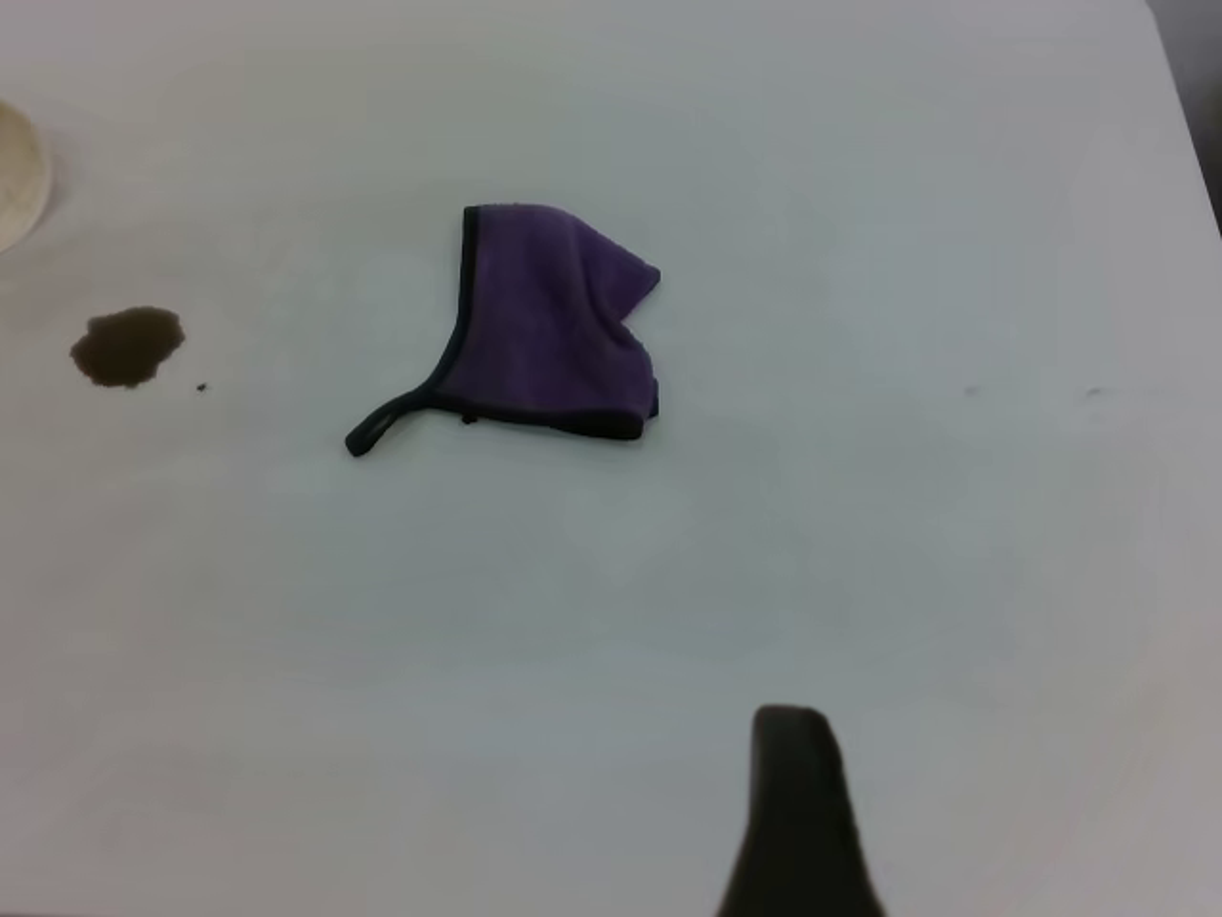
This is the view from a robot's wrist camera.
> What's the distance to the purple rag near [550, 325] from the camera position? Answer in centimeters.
58.3 cm
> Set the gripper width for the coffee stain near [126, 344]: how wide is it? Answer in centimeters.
5.3 cm
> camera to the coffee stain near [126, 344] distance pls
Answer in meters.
0.585 m
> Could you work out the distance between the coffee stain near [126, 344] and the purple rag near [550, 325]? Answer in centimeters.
21.2 cm
